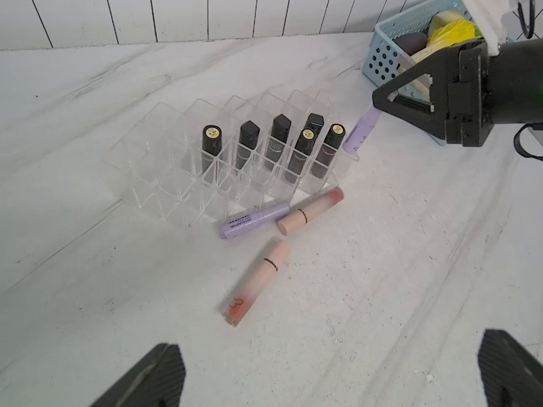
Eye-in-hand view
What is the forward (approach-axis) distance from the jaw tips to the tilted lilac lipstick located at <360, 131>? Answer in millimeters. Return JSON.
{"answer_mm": 207}
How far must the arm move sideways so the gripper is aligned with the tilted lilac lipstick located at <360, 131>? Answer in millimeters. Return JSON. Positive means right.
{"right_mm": 43}
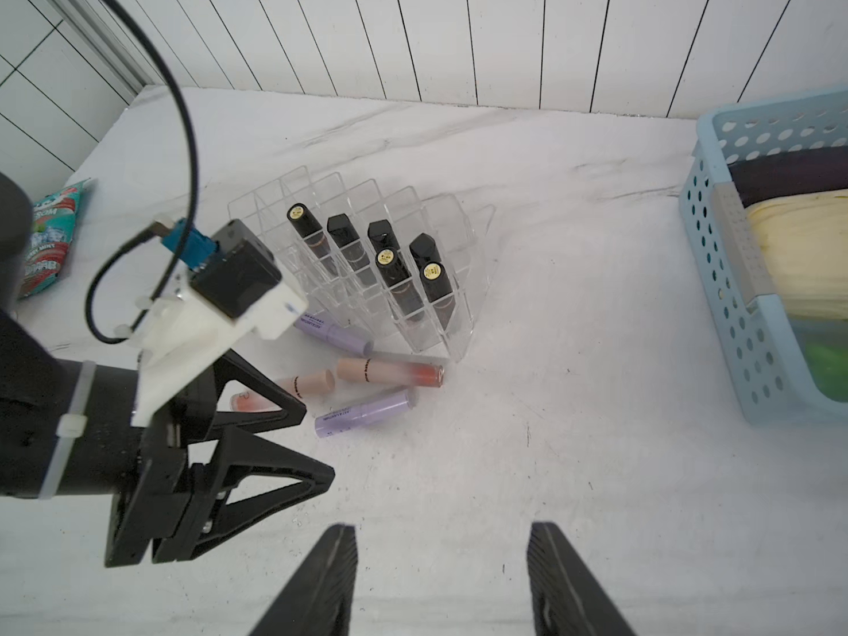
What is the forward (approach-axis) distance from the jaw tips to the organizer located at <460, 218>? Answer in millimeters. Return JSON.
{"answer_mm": 335}
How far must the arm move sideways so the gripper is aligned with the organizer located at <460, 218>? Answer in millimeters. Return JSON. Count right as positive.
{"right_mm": 17}
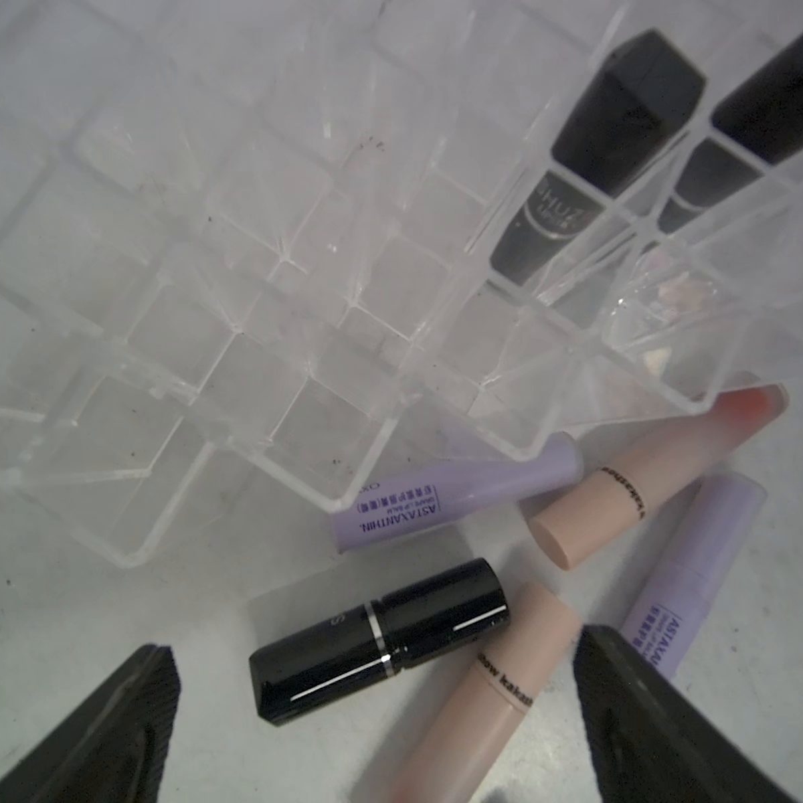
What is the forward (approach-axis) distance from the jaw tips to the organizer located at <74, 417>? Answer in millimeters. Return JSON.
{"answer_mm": 62}
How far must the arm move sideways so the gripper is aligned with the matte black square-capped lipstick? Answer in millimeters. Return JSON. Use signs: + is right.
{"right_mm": 53}
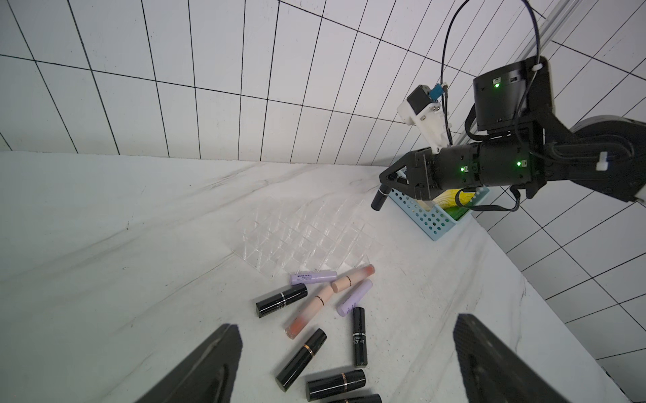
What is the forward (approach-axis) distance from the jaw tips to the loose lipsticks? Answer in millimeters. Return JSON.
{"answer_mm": 115}
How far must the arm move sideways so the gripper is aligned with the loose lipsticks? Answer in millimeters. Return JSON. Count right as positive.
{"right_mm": -43}
